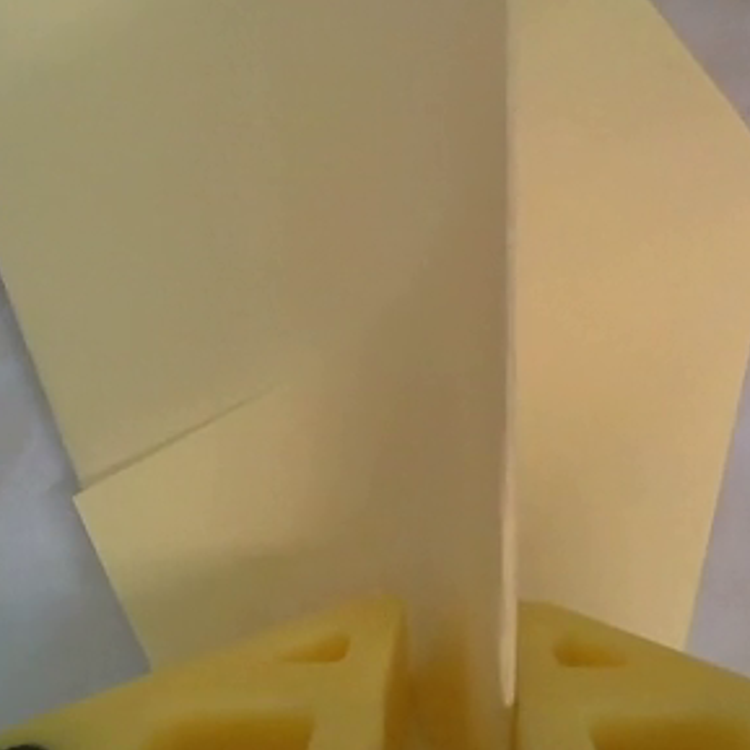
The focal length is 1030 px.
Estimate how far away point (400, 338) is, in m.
0.121
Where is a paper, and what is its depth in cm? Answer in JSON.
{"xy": [286, 164], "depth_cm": 12.9}
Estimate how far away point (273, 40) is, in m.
0.136
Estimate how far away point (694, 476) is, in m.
0.118
